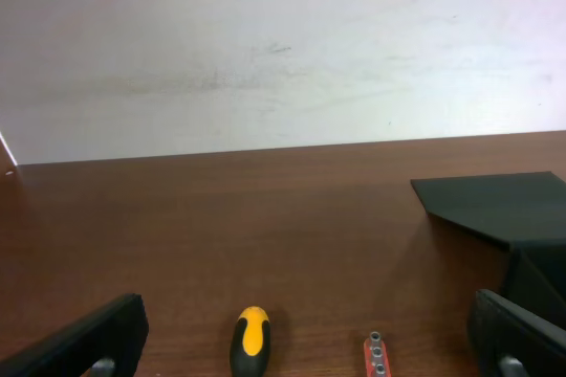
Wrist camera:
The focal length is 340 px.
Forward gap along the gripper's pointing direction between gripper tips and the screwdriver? around 10.2 centimeters
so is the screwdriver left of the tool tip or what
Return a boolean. true
